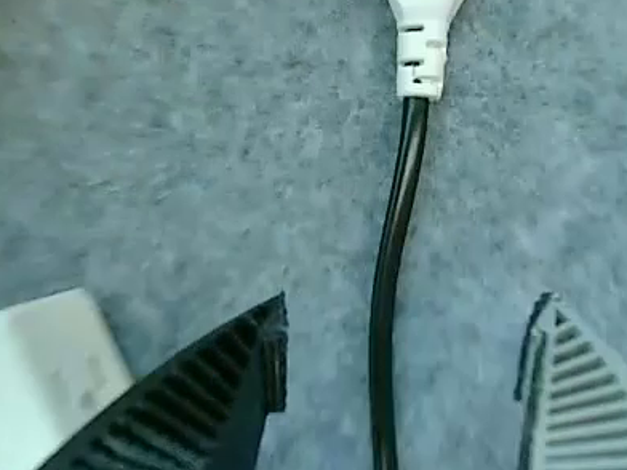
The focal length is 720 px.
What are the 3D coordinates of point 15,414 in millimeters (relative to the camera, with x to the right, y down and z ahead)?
(-58, 35, 141)

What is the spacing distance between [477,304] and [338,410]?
3.6 cm

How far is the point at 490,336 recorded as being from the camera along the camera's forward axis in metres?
0.14

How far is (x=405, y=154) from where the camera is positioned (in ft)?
0.49

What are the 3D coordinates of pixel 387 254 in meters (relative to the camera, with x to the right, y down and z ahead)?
(0.015, 0.004, 0.149)

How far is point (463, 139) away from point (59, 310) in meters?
0.09

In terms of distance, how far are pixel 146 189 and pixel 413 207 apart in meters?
0.06

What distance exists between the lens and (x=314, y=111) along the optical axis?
0.16 m

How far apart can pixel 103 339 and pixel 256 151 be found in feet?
0.18

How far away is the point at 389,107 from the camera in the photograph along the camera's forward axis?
0.16 metres

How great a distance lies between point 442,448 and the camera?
0.477 feet

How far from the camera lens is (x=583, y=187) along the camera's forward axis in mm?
143

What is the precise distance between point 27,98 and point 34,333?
6.9 cm

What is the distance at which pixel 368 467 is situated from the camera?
14.9 cm

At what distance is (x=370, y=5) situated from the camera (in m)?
0.16

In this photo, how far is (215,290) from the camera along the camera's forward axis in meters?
0.16

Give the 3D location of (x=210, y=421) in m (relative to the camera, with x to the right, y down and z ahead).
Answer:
(-0.014, 0.025, 0.098)
